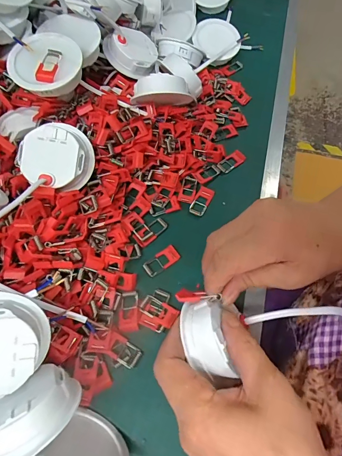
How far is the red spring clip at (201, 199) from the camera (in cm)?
36.6
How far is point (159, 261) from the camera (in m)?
0.33
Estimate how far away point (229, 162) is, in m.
0.39
